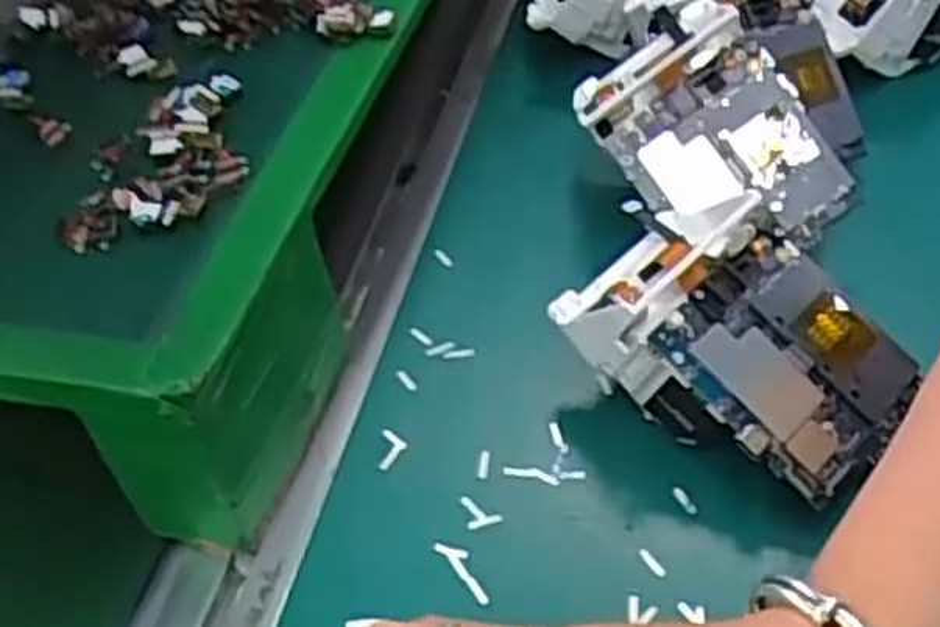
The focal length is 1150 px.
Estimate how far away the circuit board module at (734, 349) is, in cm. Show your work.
Endpoints: (651, 220), (877, 462)
True size: about 11.6 cm
Size in the image = sqrt((877 - 651)^2 + (462 - 220)^2) = 331 px
Distance from the camera = focal length * true size / size in the image = 1150 * 11.6 / 331 = 40.3 cm
